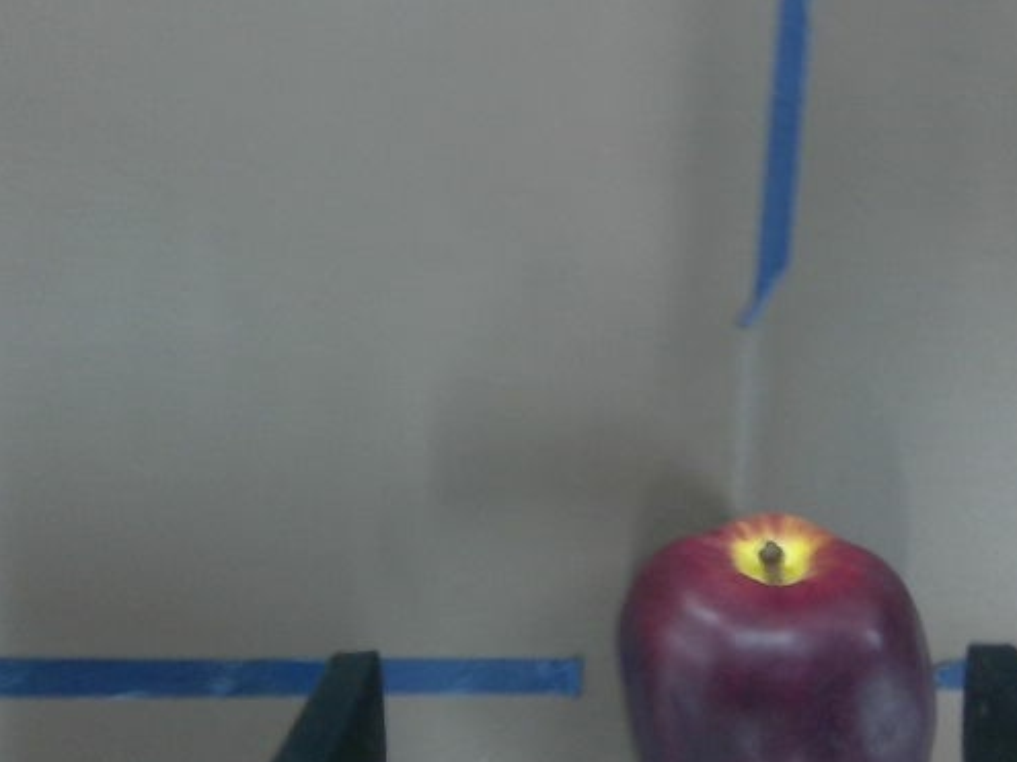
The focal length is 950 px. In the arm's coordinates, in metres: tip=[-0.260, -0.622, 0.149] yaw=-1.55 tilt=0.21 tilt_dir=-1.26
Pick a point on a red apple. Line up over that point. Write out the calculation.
Red apple: at (777, 674)
Spot straight below the gripper: (545, 487)
Error right in the image ≈ 0.050 m
Error up in the image ≈ -0.038 m
Image right, in the arm's axes = (cos(yaw), sin(yaw)) = (cos(-1.55), sin(-1.55)) = (0.021, -1.000)
Image up, in the arm's axes = (-sin(yaw), cos(yaw)) = (1.000, 0.021)
Move = error right × image right + error up × image up = 0.050 × (0.021, -1.000) + (-0.038) × (1.000, 0.021) = (-0.037, -0.051) m
Goal = tip + move = (-0.260, -0.622) + (-0.037, -0.051) = (-0.297, -0.673) m
Distance to move = √((-0.037)² + (-0.051)²) = 0.063 m
Lined up before moving (within 0.02 m)? 0.063 ≥ 0.02, so no
